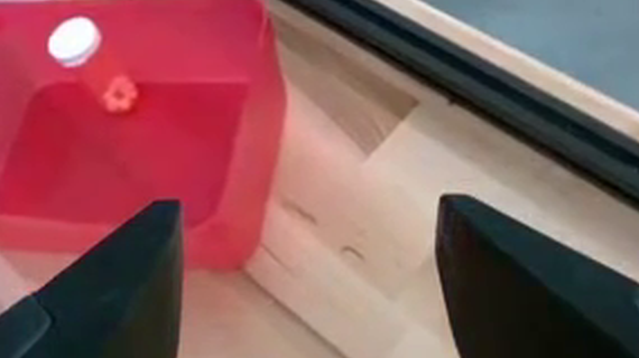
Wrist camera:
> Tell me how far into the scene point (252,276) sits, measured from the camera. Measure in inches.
13.8
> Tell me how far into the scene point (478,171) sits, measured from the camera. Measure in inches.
13.7
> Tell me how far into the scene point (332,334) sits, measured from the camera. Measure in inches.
13.0
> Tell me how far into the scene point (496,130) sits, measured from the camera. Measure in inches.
14.0
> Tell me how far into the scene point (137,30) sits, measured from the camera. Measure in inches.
14.8
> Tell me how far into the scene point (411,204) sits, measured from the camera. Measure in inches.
13.7
